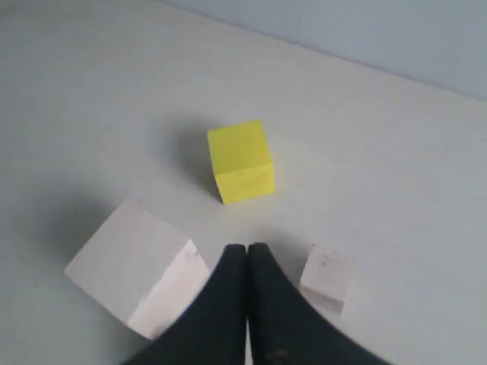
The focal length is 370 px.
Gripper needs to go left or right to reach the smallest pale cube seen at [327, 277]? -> right
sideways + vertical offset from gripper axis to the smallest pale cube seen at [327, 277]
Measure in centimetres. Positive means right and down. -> 7.6, 13.4
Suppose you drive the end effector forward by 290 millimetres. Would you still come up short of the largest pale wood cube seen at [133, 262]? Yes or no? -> No
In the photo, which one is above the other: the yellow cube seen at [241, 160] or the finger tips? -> The yellow cube seen at [241, 160]
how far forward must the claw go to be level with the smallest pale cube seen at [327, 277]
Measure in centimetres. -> 17.6
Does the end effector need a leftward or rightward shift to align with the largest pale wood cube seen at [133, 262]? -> left
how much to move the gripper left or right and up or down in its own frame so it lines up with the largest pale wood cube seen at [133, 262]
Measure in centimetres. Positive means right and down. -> -9.1, 11.1
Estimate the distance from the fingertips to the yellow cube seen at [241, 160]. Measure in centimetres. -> 26.2
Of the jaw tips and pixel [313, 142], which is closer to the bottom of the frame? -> The jaw tips
